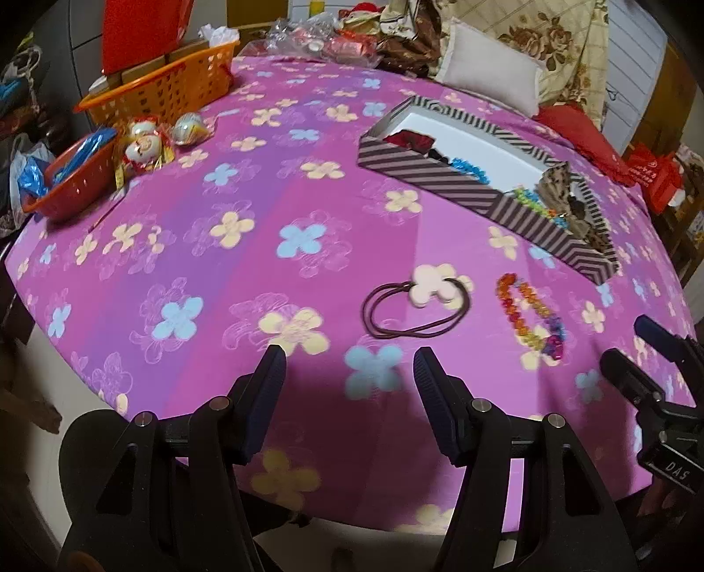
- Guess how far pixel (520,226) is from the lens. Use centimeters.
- Roughly 23.1 centimeters from the viewpoint.
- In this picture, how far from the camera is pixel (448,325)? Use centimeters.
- Around 17.9 centimeters.
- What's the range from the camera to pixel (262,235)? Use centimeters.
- It's roughly 20.7 centimeters from the lens.
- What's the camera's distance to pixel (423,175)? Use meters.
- 0.244 meters or so.
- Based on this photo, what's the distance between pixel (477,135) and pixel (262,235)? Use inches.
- Approximately 15.0 inches.
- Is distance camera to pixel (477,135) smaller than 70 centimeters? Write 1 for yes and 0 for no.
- 1
